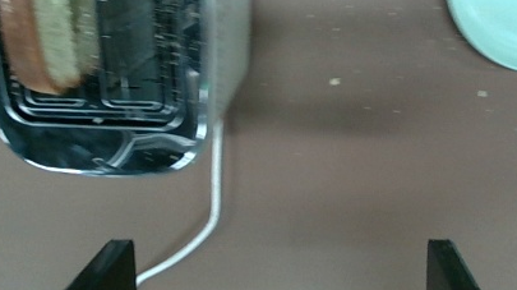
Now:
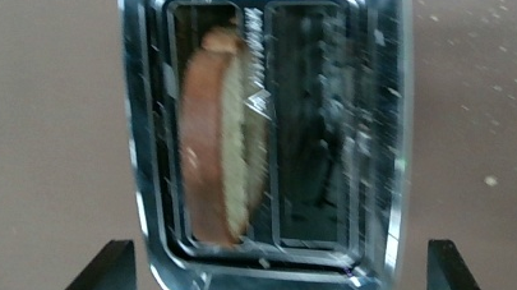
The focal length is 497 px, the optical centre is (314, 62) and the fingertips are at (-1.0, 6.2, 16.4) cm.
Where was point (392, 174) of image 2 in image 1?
[198, 36]
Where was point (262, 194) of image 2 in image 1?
[90, 58]
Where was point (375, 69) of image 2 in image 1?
out of view
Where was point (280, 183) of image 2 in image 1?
[105, 47]
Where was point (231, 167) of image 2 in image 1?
[49, 21]
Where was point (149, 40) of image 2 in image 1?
out of view
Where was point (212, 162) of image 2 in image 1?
[25, 10]
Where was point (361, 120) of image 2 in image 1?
out of view
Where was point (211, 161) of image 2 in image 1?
[24, 9]
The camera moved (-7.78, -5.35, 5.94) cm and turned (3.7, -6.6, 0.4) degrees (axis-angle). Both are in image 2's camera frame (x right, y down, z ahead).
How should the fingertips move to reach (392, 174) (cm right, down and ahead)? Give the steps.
Same point in image 1: (198, 36)
Lens distortion: small
Corrected for the turn = (198, 36) rotated by (-3.7, 6.6, -0.4) degrees = (257, 69)
Disparity in x = 257 − 392 = -135 px
Pixels from centre = 257 − 314 = -57 px
Depth = (focal length × move right − pixels from centre × move ahead) ÷ disparity = (497 × (-7.78) − (-57) × 5.94) ÷ (-135) = (-3866.66 − (-338.58)) ÷ (-135) = -3528.08 ÷ (-135) = 26.1 cm
Right of the camera = (x − centre x) × depth ÷ focal length = (392 − 314) × 26.1 ÷ 497 = 4.1 cm
Down from the camera = (y − centre y) × depth ÷ focal length = (174 − 62) × 26.1 ÷ 497 = 5.9 cm
From the fingertips = (right, down, depth) − fingertips = (4.1, 5.9, 26.1) − (-1.0, 6.2, 16.4) = (5.1, -0.3, 9.7) cm
If I closed now, would that point be between the fingertips? no
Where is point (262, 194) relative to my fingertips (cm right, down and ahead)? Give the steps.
Same point in image 1: (90, 58)
Lens distortion: small
Corrected for the turn = (90, 58) rotated by (-3.7, 6.6, -0.4) degrees = (156, 91)
Disparity in x = 156 − 262 = -106 px
Pixels from centre = 156 − 314 = -158 px
Depth = (focal length × move right − pixels from centre × move ahead) ÷ disparity = (497 × (-7.78) − (-158) × 5.94) ÷ (-106) = (-3866.66 − (-938.52)) ÷ (-106) = -2928.14 ÷ (-106) = 27.6 cm
Right of the camera = (x − centre x) × depth ÷ focal length = (262 − 314) × 27.6 ÷ 497 = -2.9 cm
Down from the camera = (y − centre y) × depth ÷ focal length = (194 − 62) × 27.6 ÷ 497 = 7.3 cm
From the fingertips = (right, down, depth) − fingertips = (-2.9, 7.3, 27.6) − (-1.0, 6.2, 16.4) = (-1.9, 1.1, 11.2) cm
If I closed now, would that point be between the fingertips? no
